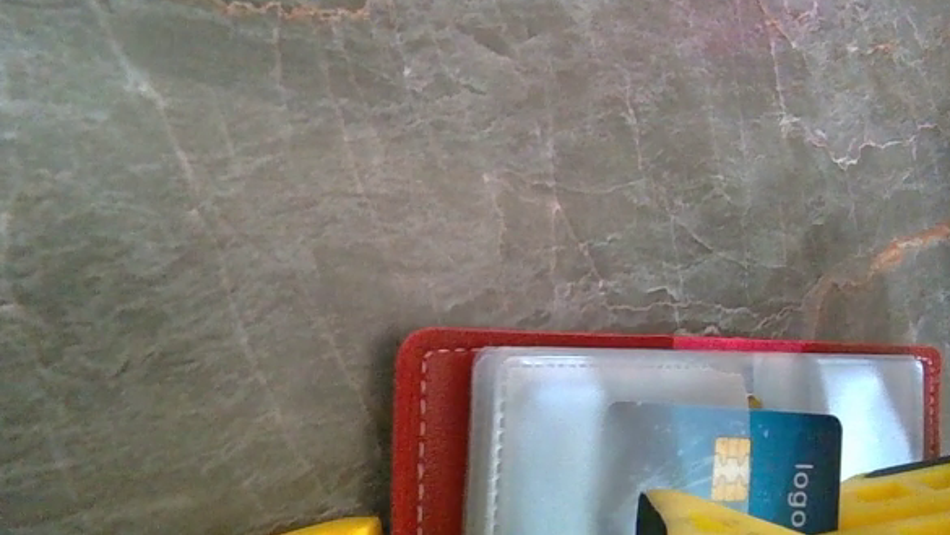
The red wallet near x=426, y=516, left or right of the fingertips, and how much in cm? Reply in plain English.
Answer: The left-right offset of the red wallet near x=426, y=516 with respect to the end effector is 1.4 cm left.
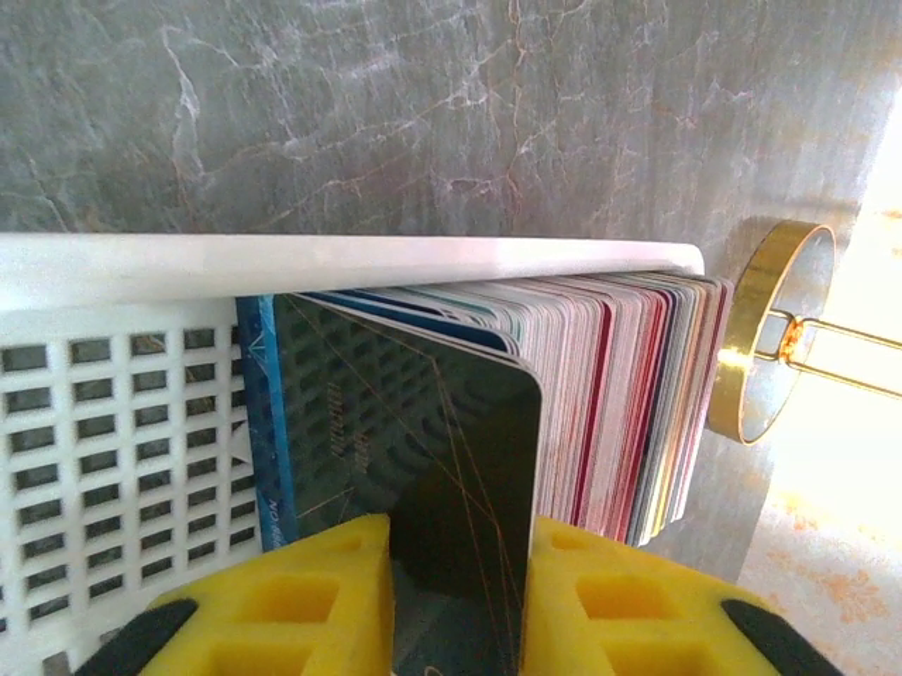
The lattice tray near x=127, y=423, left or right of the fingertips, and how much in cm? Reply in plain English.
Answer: The left-right offset of the lattice tray near x=127, y=423 with respect to the end effector is 6.4 cm left.
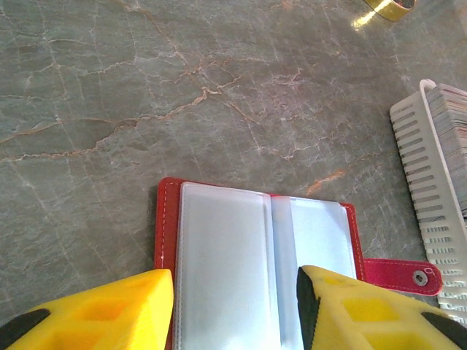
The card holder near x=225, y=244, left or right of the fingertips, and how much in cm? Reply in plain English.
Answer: The left-right offset of the card holder near x=225, y=244 with respect to the end effector is 0.4 cm left.
